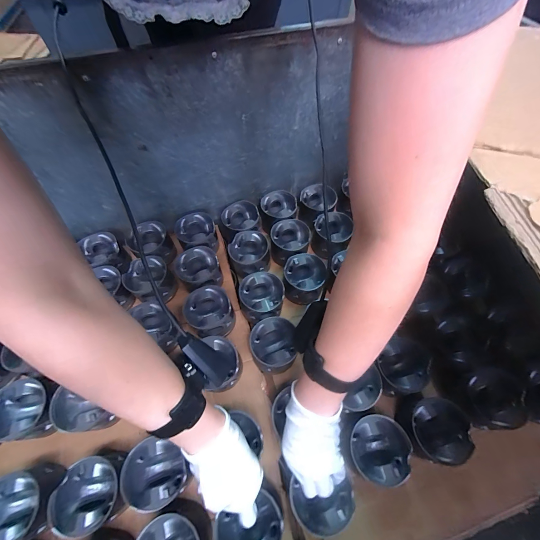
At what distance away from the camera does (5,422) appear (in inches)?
16.62

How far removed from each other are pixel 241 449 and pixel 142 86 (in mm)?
539

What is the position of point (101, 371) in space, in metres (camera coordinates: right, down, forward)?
(-0.129, 0.078, 0.205)

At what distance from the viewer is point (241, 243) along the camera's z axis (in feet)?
1.986

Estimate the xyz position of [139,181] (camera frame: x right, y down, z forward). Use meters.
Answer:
(-0.263, -0.178, 0.537)

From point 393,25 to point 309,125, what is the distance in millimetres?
461

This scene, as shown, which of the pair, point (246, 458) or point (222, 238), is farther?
point (222, 238)

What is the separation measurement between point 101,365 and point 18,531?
0.376m

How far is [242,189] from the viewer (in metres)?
0.635

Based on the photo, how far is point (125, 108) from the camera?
43.1 centimetres

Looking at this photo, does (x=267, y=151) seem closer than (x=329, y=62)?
No

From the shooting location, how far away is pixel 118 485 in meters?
0.368

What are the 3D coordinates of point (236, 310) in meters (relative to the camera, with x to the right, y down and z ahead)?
(-0.072, 0.086, 0.568)

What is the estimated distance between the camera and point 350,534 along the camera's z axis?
0.398m

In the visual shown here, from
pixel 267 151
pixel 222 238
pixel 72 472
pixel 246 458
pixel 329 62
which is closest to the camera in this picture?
pixel 246 458

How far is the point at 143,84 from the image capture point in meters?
0.411

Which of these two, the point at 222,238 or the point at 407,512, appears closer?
the point at 407,512

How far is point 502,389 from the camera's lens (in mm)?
438

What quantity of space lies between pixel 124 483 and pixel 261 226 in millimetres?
544

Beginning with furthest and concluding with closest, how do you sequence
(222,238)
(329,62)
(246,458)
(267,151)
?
(222,238), (267,151), (329,62), (246,458)

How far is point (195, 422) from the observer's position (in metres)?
0.279

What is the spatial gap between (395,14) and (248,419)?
46.7cm

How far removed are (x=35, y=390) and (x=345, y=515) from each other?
50.8 centimetres
